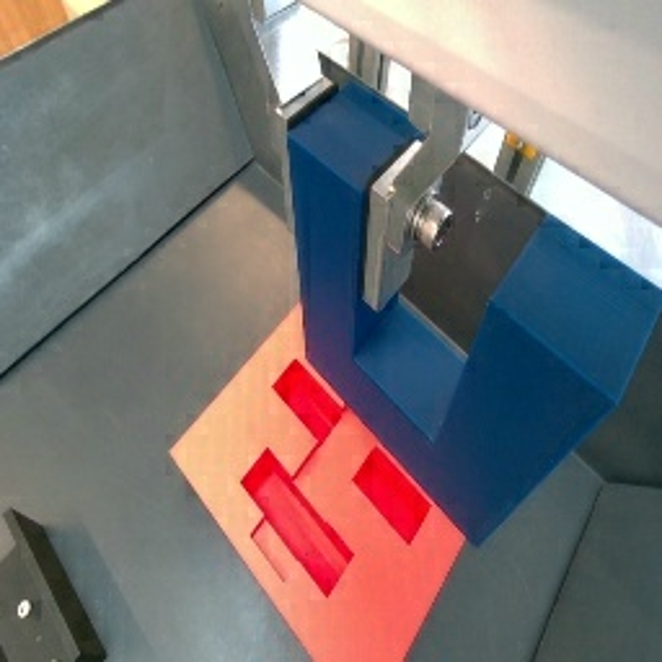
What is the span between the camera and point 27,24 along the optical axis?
5.388ft

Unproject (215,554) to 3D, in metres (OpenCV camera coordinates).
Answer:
(-0.101, 0.158, 0.378)

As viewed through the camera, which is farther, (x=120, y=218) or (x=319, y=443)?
(x=120, y=218)

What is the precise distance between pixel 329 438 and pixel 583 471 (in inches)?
10.55

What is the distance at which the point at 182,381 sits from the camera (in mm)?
451

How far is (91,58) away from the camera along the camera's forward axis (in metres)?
0.484

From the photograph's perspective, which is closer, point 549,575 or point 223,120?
point 549,575

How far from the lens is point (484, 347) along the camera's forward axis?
4.13 inches

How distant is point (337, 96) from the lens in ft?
0.425

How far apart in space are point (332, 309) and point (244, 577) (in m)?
0.288

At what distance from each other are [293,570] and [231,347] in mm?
212

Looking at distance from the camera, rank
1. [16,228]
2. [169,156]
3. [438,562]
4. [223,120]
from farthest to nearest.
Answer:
[223,120], [169,156], [16,228], [438,562]

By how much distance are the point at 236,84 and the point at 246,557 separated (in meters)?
0.455

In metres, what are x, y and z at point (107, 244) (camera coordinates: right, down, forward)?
(-0.269, -0.081, 0.498)

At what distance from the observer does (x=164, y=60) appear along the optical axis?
20.73 inches

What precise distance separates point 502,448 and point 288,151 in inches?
3.74

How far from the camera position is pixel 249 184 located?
0.579m

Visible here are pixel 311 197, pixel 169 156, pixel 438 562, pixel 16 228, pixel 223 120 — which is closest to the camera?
pixel 311 197

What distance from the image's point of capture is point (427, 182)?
0.108 m

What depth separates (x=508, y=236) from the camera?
389mm

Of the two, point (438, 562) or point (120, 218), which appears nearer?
point (438, 562)

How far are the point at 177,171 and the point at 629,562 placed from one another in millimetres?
586

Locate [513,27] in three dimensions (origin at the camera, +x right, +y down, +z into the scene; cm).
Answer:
(2.9, -3.5, 6.2)
